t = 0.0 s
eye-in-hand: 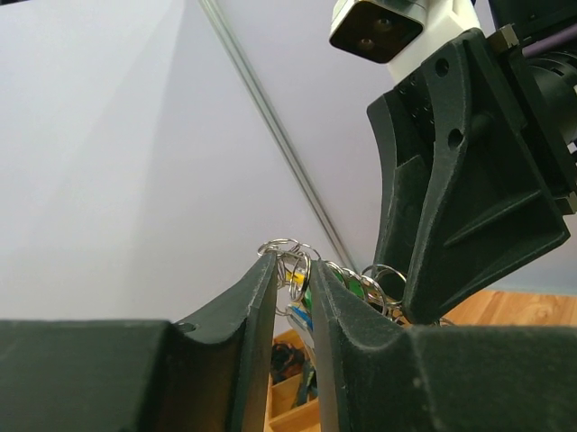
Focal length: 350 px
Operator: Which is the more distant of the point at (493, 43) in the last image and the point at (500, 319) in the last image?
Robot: The point at (500, 319) in the last image is further away.
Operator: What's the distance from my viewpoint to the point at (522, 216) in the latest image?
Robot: That's 15.7 cm.
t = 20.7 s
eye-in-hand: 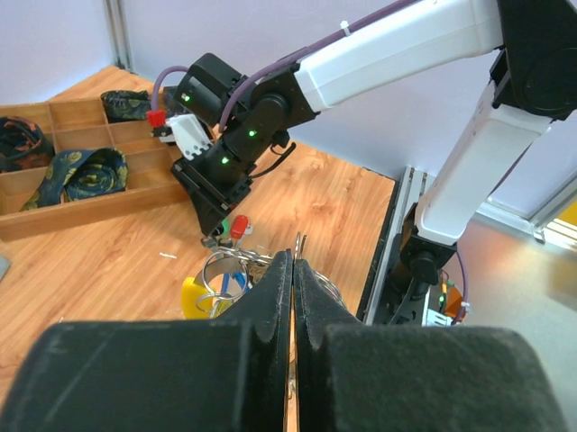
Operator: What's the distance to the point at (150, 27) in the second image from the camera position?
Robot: Estimated at 77.6 cm.
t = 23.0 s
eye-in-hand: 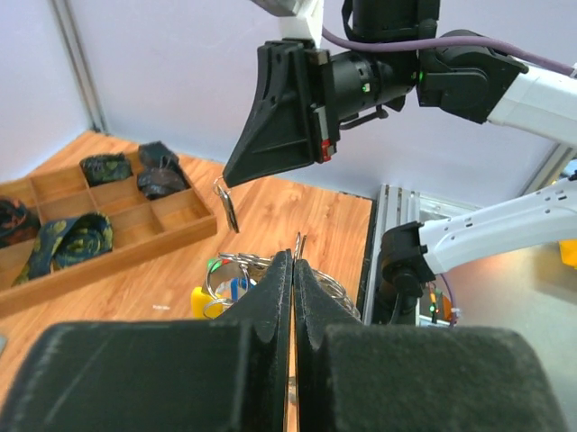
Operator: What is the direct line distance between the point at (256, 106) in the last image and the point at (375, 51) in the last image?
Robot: Straight line: 11.5 cm.
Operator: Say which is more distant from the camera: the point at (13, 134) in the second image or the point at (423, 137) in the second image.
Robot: I'd go with the point at (423, 137) in the second image.
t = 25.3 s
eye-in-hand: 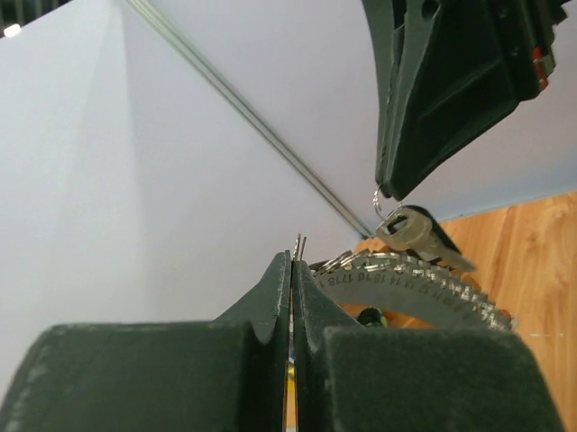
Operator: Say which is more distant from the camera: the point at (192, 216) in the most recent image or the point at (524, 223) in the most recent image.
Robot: The point at (192, 216) in the most recent image is more distant.
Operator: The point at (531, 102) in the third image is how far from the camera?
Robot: The point at (531, 102) in the third image sits about 31.7 cm away.
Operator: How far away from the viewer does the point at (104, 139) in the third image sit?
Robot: It's 83.6 cm away.
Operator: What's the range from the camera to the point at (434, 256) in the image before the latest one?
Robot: Roughly 47.0 cm.
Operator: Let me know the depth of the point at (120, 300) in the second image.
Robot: Close to 47.3 cm.
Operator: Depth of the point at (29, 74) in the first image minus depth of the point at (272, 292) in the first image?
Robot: By about 53.5 cm.
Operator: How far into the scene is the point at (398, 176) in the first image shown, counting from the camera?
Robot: Approximately 18.7 cm.
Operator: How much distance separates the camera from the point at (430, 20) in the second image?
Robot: About 28.5 cm.
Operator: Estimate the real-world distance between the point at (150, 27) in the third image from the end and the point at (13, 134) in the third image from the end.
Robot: Approximately 40.6 cm.
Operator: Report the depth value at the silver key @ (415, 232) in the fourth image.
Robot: I'd say 15.6 cm.
